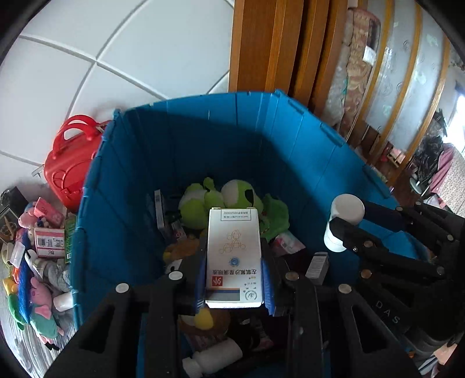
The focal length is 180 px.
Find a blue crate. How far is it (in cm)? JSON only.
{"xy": [264, 139], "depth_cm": 48.2}
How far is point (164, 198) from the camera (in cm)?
46.3
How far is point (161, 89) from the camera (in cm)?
48.7
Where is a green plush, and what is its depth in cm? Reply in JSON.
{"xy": [238, 193], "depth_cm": 41.3}
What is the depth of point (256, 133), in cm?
47.5
